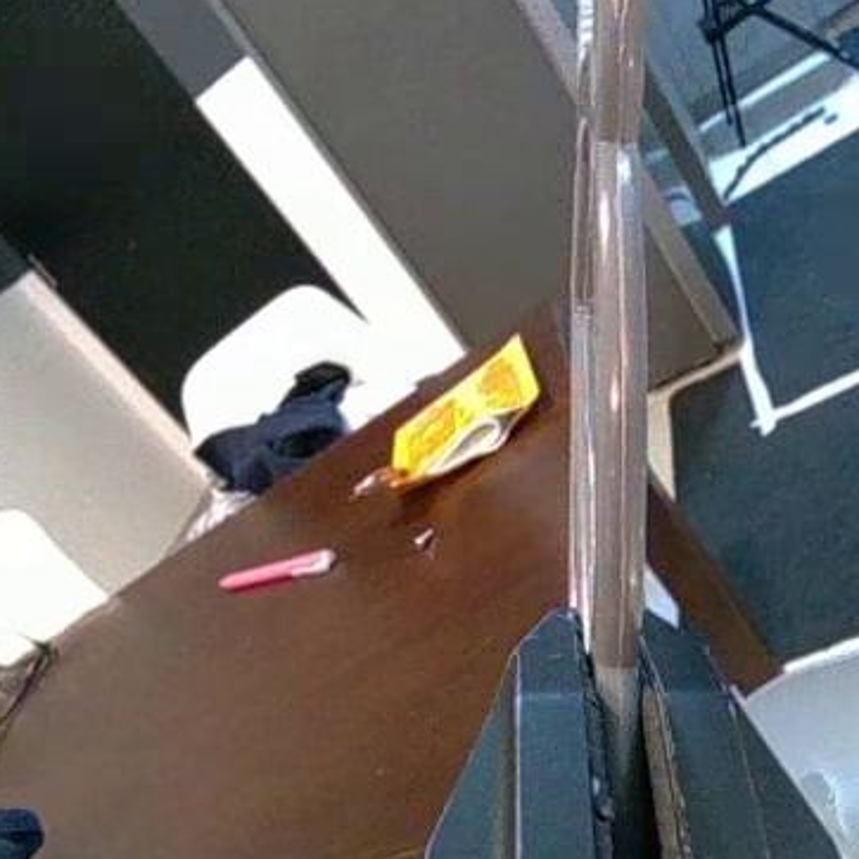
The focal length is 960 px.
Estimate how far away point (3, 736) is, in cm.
78.6
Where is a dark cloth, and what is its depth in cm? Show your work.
Location: (252, 456)
Edges: (221, 476), (348, 385)
Apparent span = sqrt((348 - 221)^2 + (476 - 385)^2) = 156 px
Physical span: about 18.8 cm
Distance = focal length * physical span / apparent span = 960 * 18.8 / 156 = 115.7 cm
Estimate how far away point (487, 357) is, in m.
0.74
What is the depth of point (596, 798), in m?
0.07
